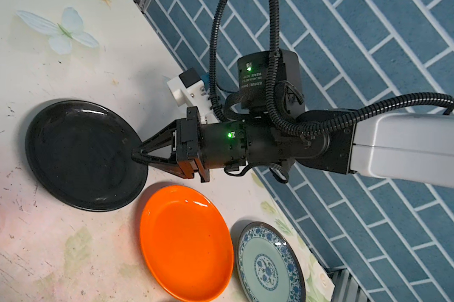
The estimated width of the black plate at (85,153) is 151mm.
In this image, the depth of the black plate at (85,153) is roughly 365mm.
